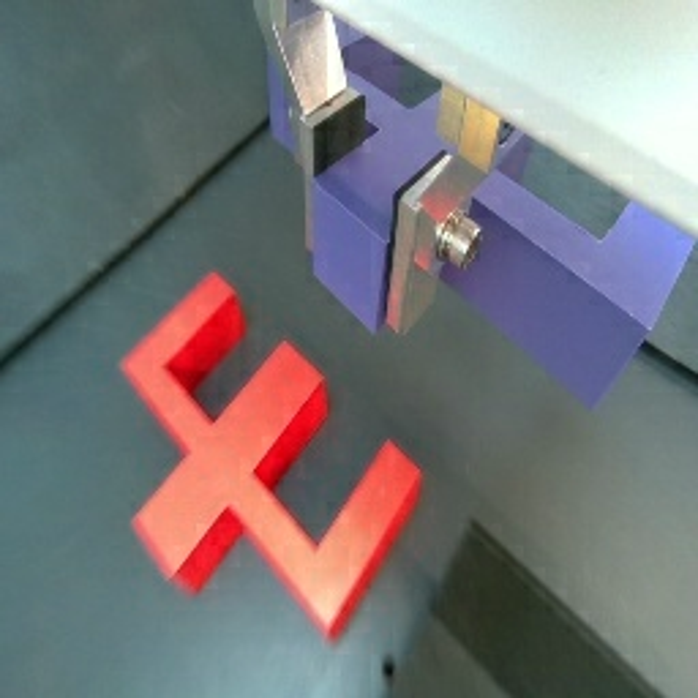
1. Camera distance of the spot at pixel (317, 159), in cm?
14.0
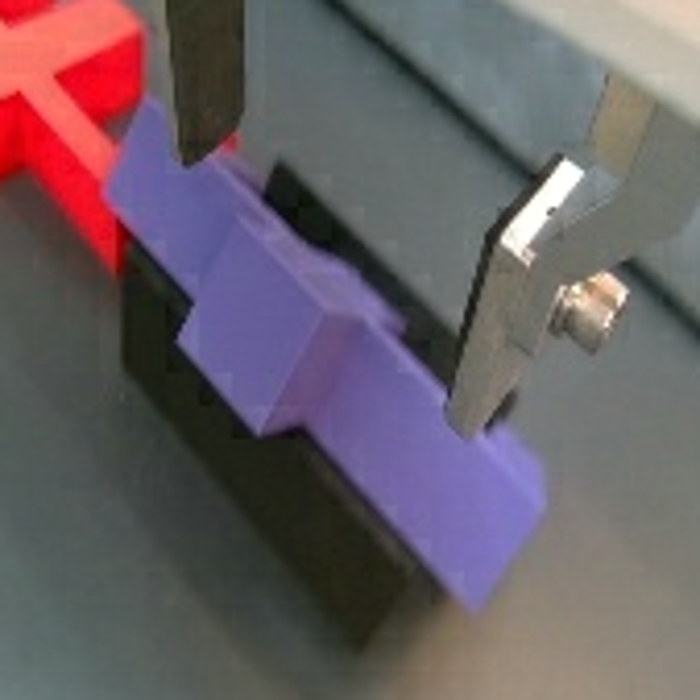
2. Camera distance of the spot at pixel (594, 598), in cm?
25.8
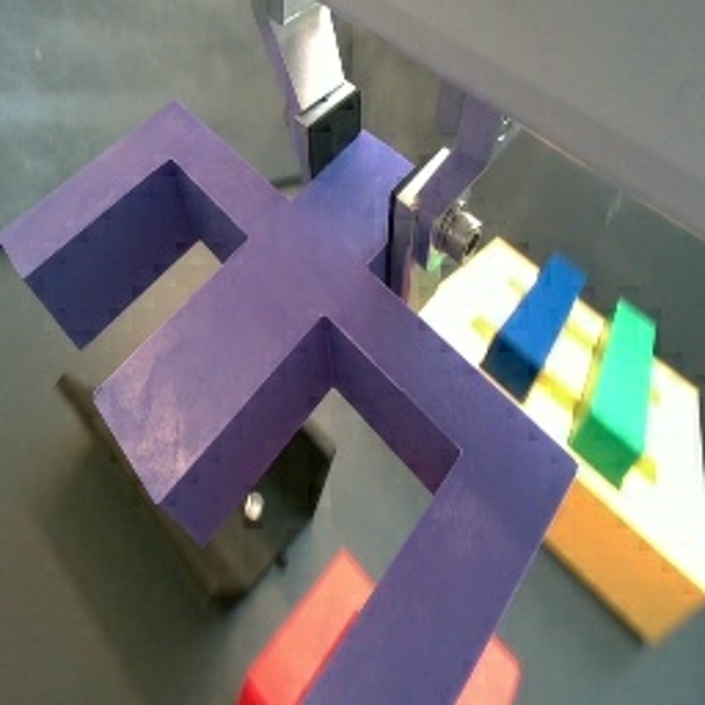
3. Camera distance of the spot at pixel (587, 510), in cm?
28.7
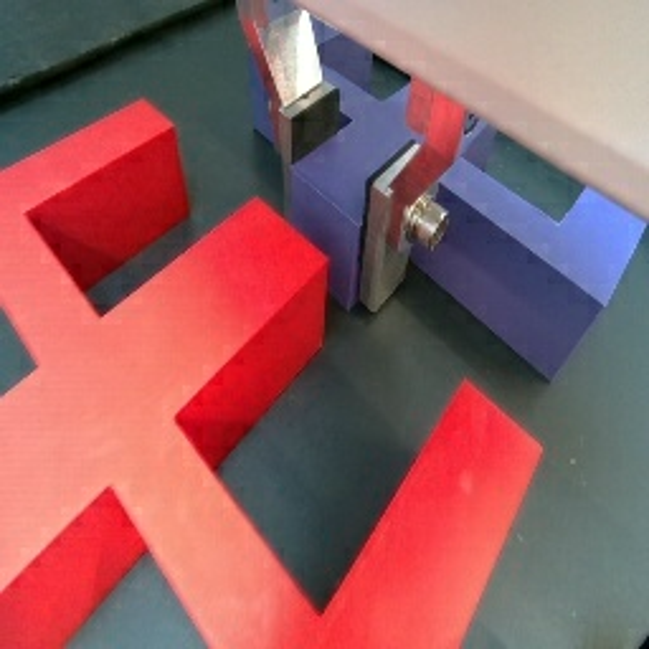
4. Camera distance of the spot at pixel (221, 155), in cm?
18.4
